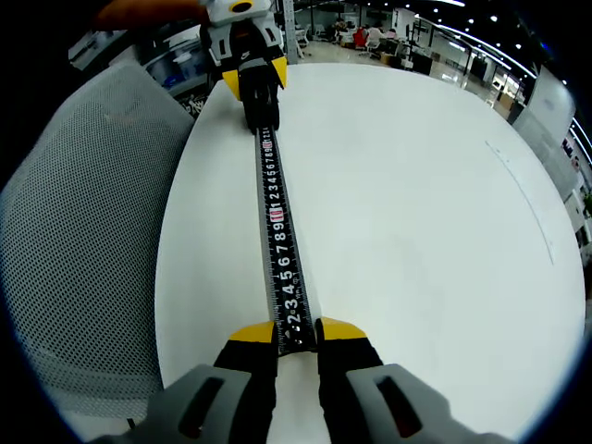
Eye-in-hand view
the spot at (166, 129) observed depth (cm):
23.5
larger camera distance the spot at (259, 311) or the spot at (353, 230):
spot at (353, 230)
the spot at (168, 145) compared to the spot at (169, 215), nearer:
spot at (169, 215)
the spot at (188, 250) or the spot at (431, 363) farther away:
spot at (188, 250)
Euclidean distance the spot at (188, 250) to the spot at (259, 311) (cm):
8.7
